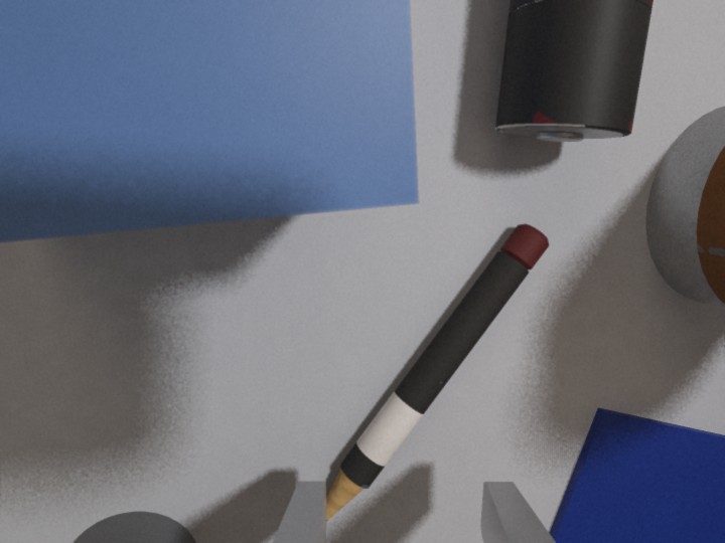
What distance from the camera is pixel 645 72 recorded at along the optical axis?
0.395 ft

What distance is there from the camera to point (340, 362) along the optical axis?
11.7cm

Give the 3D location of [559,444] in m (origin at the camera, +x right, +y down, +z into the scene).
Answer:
(0.053, 0.047, 0.137)

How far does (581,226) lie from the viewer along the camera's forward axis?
0.409 ft

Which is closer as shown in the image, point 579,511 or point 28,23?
point 28,23

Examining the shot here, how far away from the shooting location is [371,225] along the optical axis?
0.112m

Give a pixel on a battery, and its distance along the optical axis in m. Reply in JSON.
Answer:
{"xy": [572, 68], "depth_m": 0.090}

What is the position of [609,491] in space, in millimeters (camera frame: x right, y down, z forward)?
(68, 61, 141)

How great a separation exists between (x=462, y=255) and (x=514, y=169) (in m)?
0.023

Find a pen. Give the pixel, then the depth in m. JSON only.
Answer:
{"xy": [437, 364], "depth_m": 0.114}

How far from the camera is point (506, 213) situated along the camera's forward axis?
119 mm

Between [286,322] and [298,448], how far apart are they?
0.102 feet

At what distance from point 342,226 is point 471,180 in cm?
3.1

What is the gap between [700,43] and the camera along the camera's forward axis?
122 millimetres

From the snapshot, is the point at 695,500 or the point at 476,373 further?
the point at 695,500

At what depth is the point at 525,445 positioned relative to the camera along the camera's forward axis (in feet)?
0.440

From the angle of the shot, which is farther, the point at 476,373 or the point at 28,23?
the point at 476,373

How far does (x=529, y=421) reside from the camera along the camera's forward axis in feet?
0.435

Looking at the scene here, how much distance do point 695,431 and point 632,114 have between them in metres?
0.099
